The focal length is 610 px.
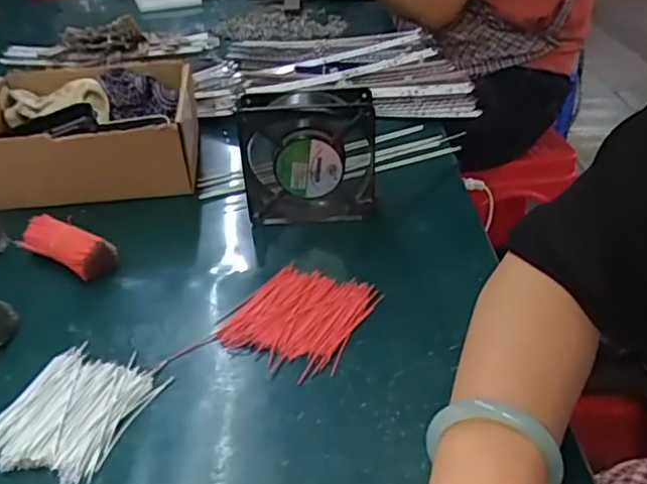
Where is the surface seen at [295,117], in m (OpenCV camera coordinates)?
(-0.024, -0.109, 0.531)

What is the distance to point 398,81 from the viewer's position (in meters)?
0.804

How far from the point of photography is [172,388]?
417mm

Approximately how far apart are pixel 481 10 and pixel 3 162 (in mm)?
849

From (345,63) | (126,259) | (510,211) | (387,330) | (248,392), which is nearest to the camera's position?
(248,392)

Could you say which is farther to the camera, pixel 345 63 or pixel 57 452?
pixel 345 63

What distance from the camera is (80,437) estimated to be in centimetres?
38.1

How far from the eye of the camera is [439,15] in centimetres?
111.5

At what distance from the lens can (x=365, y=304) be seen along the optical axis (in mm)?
481

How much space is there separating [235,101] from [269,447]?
0.496m

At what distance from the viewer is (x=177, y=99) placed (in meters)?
0.660

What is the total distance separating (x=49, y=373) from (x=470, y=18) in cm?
95.1

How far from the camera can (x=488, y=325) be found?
0.381 metres

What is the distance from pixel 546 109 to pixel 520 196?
0.185 meters

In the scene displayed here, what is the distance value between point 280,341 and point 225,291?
79 mm

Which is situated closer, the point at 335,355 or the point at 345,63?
the point at 335,355

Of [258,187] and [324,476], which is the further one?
[258,187]

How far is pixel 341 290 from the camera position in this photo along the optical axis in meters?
0.490

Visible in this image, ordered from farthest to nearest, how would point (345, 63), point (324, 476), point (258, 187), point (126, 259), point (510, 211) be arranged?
point (510, 211)
point (345, 63)
point (258, 187)
point (126, 259)
point (324, 476)

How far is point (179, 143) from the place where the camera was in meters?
0.580

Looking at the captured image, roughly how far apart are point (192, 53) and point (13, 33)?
0.530 meters

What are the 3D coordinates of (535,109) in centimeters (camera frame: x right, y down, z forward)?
(37.6, -23.5, 108.1)

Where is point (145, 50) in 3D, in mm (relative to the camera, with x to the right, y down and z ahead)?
(-247, -266, 837)
